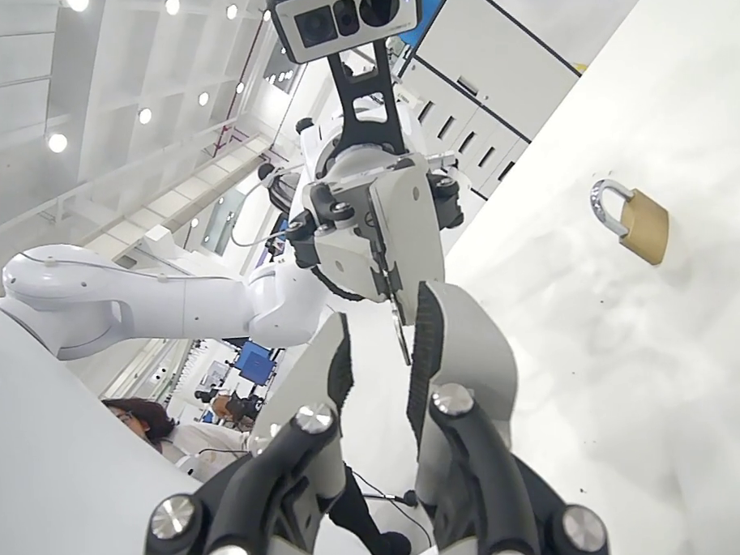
length the brass padlock please
1. 132 mm
2. 63 mm
2
